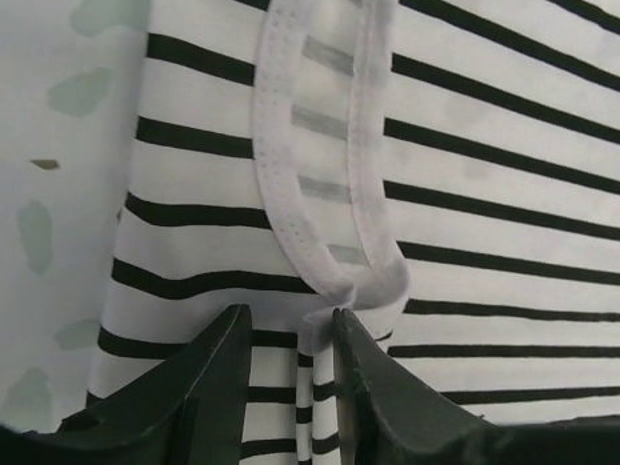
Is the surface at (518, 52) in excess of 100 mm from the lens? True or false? True.
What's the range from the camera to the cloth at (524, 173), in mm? 183 mm or so.
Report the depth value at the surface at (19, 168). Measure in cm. Around 12.1 cm.
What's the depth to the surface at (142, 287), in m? The depth is 0.139 m.
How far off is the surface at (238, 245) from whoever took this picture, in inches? Roughly 5.8 in from the viewpoint.
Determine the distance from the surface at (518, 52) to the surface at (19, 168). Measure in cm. I get 15.0 cm.
